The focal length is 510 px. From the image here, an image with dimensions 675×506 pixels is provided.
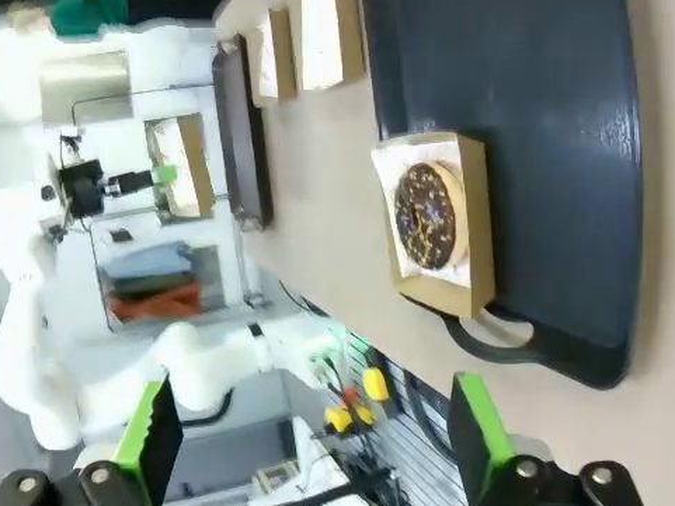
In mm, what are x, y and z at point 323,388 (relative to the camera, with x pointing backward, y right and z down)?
(-1145, -30, 313)

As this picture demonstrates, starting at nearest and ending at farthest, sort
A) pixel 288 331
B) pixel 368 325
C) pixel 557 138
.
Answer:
pixel 557 138
pixel 368 325
pixel 288 331

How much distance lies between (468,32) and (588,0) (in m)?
0.121

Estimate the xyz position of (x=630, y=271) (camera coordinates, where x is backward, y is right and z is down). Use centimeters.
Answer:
(-27.5, 17.9, 1.1)

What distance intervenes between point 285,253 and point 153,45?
3732 millimetres

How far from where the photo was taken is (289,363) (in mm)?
1122

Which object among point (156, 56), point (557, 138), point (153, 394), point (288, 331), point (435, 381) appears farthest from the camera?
point (156, 56)

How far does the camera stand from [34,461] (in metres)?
3.797

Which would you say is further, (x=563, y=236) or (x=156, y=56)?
(x=156, y=56)

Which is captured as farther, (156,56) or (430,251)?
(156,56)

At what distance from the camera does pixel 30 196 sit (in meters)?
0.674

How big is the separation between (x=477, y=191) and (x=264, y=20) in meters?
0.572

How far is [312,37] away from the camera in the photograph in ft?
1.996

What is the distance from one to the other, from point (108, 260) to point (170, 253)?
1.778 ft

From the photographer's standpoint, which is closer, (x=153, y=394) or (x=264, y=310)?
(x=153, y=394)

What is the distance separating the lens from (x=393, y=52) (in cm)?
45.8

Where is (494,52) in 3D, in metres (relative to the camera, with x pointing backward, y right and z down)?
(-0.344, 0.117, -0.147)

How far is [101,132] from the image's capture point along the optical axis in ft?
12.657

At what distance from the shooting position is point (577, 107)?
290 mm

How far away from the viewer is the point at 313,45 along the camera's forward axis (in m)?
0.606

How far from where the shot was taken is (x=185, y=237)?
4272 millimetres

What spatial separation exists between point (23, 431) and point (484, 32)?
4.783 metres

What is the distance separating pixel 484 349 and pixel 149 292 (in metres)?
4.077
